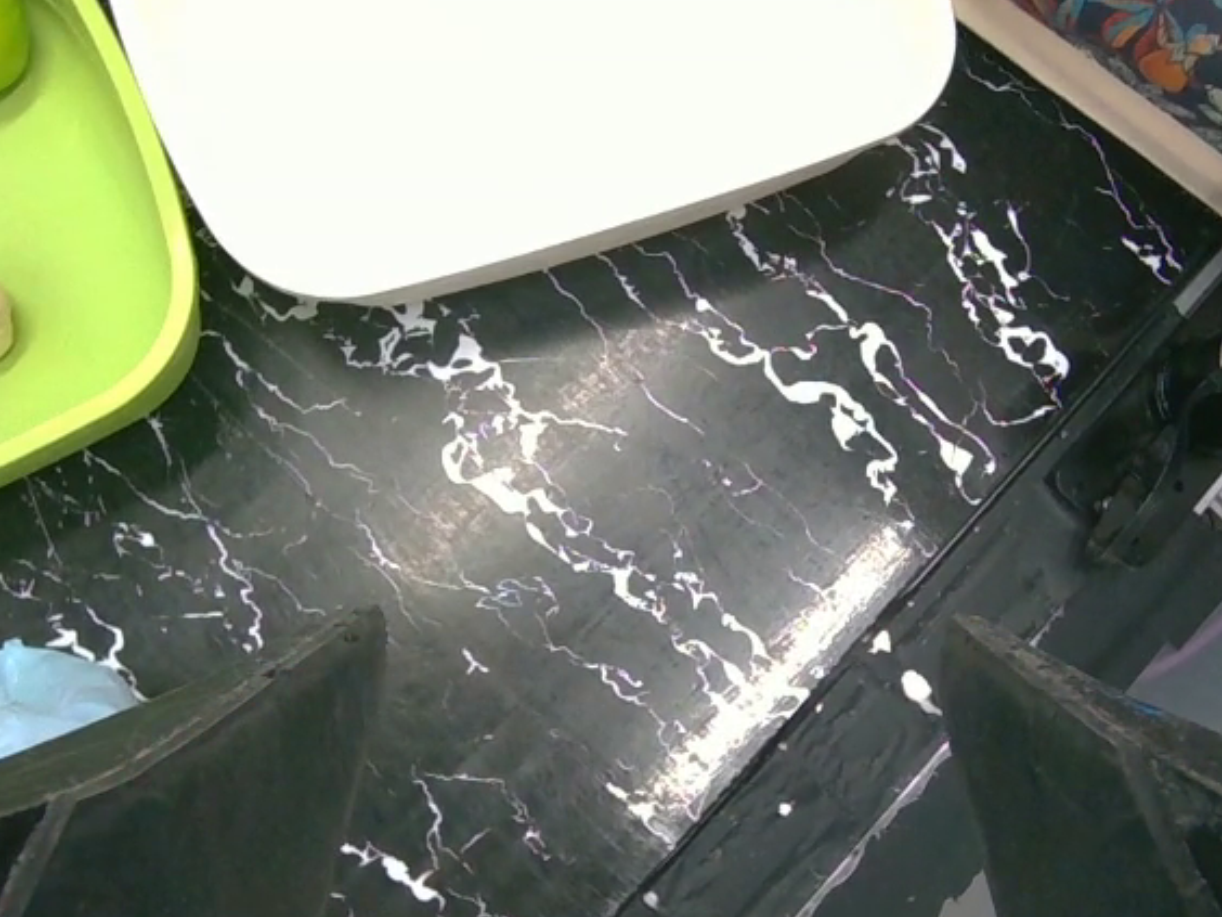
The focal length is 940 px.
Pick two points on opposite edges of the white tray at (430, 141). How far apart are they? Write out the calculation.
Actual size ≈ 29.9 cm
Edges: (167, 147), (861, 147)
Size in the image = 861 - 167 = 694 px
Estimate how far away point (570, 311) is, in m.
0.479
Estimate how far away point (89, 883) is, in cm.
7.6
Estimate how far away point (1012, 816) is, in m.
0.120
